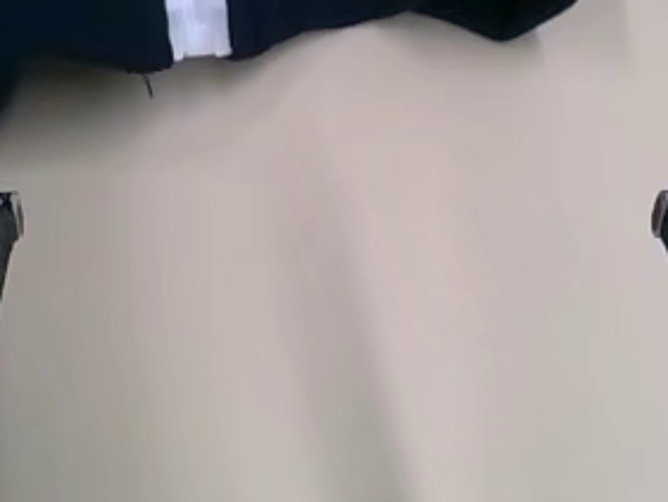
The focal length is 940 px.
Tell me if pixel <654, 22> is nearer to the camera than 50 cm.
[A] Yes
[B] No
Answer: [A]
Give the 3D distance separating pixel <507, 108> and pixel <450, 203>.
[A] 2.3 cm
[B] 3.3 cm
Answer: [B]
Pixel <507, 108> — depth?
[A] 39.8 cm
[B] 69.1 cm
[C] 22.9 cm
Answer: [C]
